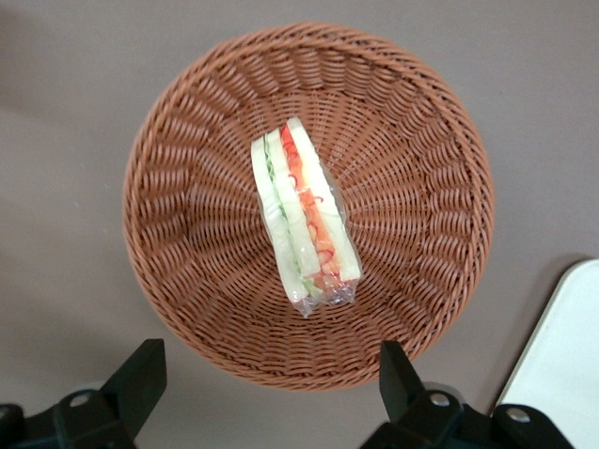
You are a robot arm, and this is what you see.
The camera is separated from the point at (157,36) by 0.324 m.
The camera is separated from the point at (130,328) by 0.369 m.
The camera is separated from the point at (315,415) by 0.375 m.
The camera is separated from the point at (32,163) by 0.347 m.
The camera is separated from the point at (54,345) by 0.375 m.
